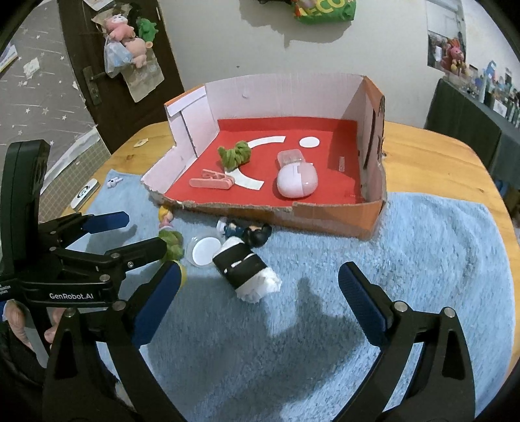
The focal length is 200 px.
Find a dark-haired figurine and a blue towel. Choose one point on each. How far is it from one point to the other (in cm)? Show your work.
Dark-haired figurine: at (255, 236), depth ≈ 18.3 cm
Blue towel: at (291, 356), depth ≈ 11.9 cm
Difference in the image plane ≈ 9.1 cm
Depth difference = 18.3 - 11.9 = 6.4 cm
Distance = sqrt(difference in the image plane^2 + depth difference^2) = sqrt(9.1^2 + 6.4^2) = 11.1 cm
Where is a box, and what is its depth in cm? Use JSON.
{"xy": [271, 112], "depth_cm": 32.2}
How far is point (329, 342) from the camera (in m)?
0.121
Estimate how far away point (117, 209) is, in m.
0.286
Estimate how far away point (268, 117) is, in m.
0.330
